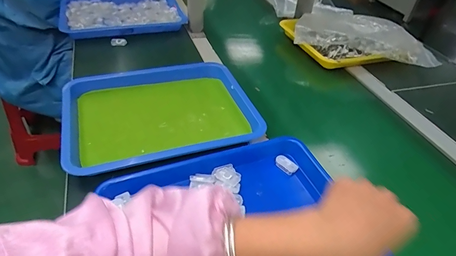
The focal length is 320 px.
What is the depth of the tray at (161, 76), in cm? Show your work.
Opposite edges: (60, 161), (263, 118)
True span: about 38.7 cm
Apparent span = sqrt((263 - 60)^2 + (161 - 118)^2) = 208 px
Distance from the camera = focal length * true span / apparent span = 320 * 38.7 / 208 = 59.5 cm
